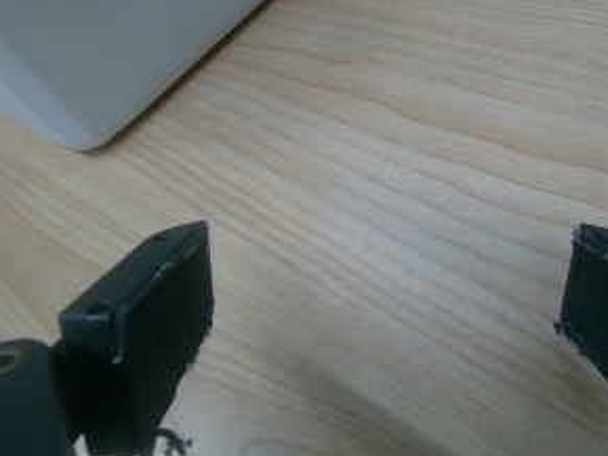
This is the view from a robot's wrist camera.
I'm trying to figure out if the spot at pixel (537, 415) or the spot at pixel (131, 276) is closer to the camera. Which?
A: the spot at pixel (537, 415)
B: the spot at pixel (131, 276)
B
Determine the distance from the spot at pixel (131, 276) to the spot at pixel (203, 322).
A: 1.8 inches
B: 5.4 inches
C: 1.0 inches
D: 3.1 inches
C
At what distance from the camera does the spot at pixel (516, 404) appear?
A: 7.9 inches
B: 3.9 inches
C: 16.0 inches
B
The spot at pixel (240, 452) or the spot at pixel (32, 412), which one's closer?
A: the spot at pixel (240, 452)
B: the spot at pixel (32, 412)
B
